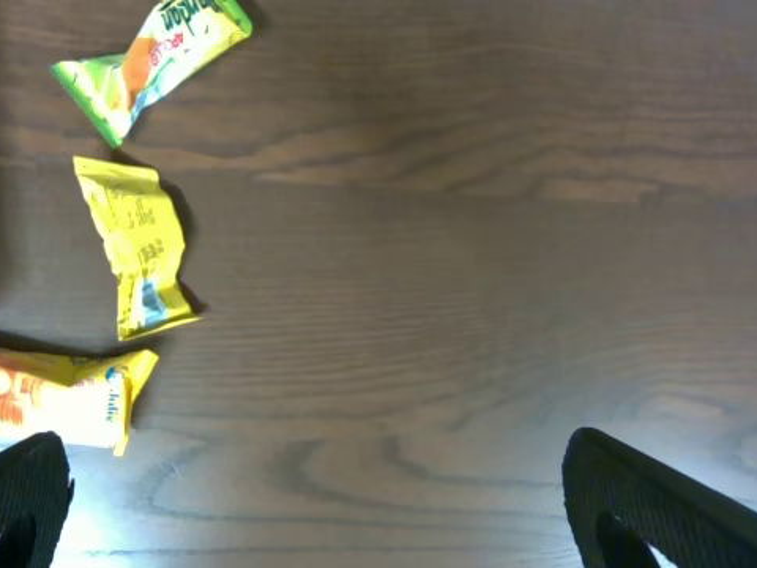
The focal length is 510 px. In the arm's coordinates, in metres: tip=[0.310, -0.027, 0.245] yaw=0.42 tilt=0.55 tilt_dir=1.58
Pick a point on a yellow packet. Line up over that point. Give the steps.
Yellow packet: pixel (131, 207)
Spot straight below the gripper: (217, 358)
Offset right in the picture ≈ -0.055 m
Offset up in the picture ≈ 0.093 m
Picture right, in the arm's axes = (cos(yaw), sin(yaw)) = (cos(0.42), sin(0.42)) = (0.913, 0.408)
Picture up, in the arm's axes = (-sin(yaw), cos(yaw)) = (-0.408, 0.913)
Move = offset right × picture right + offset up × picture up = -0.055 × (0.913, 0.408) + 0.093 × (-0.408, 0.913) = (-0.088, 0.062) m
Goal = tip + move = (0.310, -0.027) + (-0.088, 0.062) = (0.222, 0.035) m
Distance to move = √((-0.088)² + 0.062²) = 0.108 m
Lined up to begin with (within 0.02 m)? 0.108 ≥ 0.02, so no
